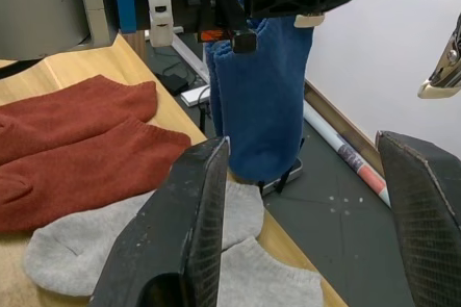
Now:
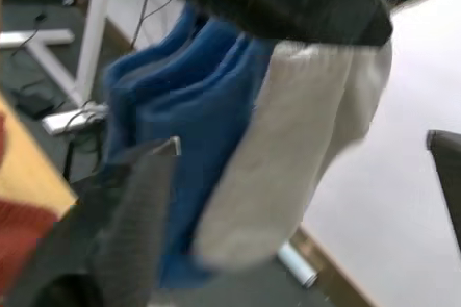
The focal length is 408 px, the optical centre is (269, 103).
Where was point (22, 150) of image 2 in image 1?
[167, 104]
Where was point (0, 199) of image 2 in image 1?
[158, 128]
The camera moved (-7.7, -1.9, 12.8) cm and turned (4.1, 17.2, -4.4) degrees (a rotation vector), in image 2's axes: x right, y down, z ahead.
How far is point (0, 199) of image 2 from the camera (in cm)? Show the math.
Same point in image 1: (158, 128)
Lens distortion: small
Without the rotation = (158, 128) rotated by (-4.1, -17.2, 4.4) degrees = (5, 148)
Disparity in y = 148 - 199 = -51 px
Pixels from centre = 148 - 103 = 45 px
Depth = (focal length * move down - pixels from centre * move ahead) / disparity = (408 * (-1.9) - 45 * 12.8) / (-51) = (-775.2 - 576) / (-51) = -1351.2 / (-51) = 26.5 cm
